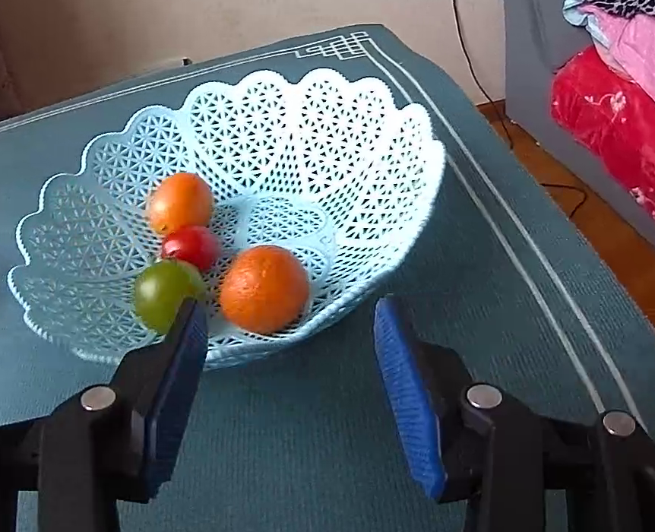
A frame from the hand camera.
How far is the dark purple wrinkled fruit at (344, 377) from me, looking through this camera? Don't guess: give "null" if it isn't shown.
null

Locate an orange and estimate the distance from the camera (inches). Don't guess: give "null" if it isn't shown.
(264, 289), 7.4 inches

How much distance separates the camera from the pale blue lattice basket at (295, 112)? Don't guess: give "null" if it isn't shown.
It's 11.2 inches away.

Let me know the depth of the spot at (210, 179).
Estimated at 11.7 inches.

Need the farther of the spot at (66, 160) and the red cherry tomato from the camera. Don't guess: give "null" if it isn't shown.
It would be the spot at (66, 160).

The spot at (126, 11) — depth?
About 46.4 inches.

